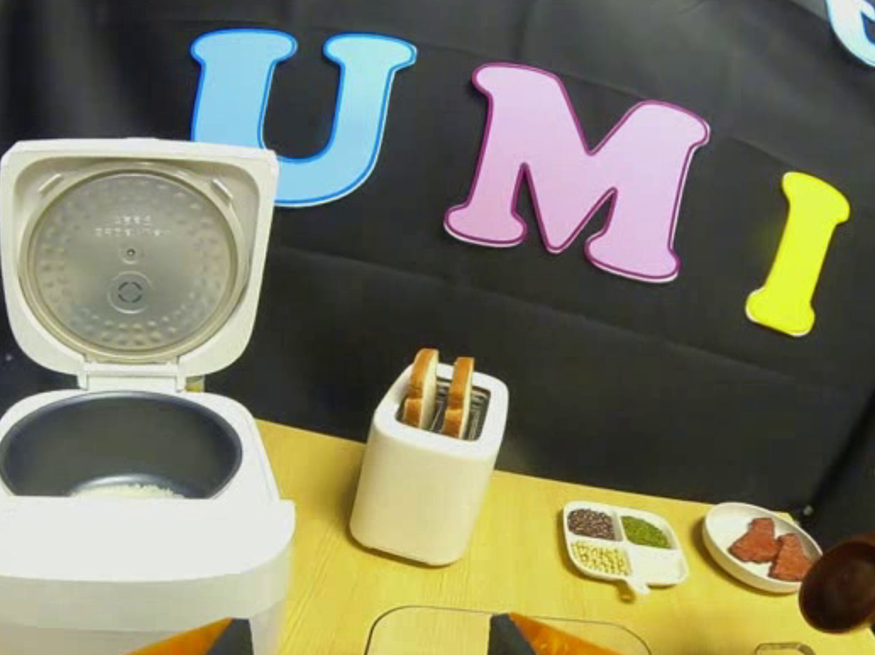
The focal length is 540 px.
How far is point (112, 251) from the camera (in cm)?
42.3
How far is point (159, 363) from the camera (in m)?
0.496
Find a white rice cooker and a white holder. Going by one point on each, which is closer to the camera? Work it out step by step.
White rice cooker: at (109, 555), depth ~ 23.9 cm
White holder: at (432, 481), depth ~ 48.9 cm
Depths: 23.9 < 48.9
Closer: white rice cooker
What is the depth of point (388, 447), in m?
0.492
